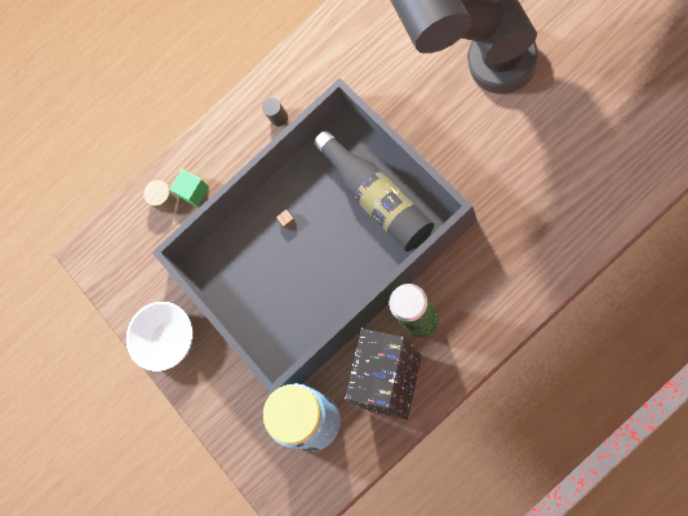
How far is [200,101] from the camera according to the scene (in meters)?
2.612

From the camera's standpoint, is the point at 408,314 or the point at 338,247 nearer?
the point at 408,314

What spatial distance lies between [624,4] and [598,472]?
919 mm

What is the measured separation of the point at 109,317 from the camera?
5.151 ft

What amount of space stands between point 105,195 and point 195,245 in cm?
113.0

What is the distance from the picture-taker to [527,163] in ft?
4.860

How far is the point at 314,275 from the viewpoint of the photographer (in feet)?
4.947

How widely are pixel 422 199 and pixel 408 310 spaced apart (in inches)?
9.47

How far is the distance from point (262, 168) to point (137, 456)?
114.7 centimetres

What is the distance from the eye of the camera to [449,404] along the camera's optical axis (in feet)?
4.645

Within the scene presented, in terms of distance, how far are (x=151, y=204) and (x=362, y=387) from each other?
50.9 centimetres

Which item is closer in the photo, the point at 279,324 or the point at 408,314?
the point at 408,314

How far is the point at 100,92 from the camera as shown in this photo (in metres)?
2.690

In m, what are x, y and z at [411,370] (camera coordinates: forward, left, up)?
(1.380, -0.096, -0.161)

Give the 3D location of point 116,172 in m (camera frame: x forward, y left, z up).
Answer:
(2.614, 0.617, 0.233)

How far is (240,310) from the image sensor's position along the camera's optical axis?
1.520m

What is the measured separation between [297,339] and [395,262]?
0.630 ft

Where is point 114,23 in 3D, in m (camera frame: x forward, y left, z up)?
(2.737, 0.654, 0.667)

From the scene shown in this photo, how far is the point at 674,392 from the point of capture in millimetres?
837

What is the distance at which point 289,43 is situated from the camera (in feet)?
5.328
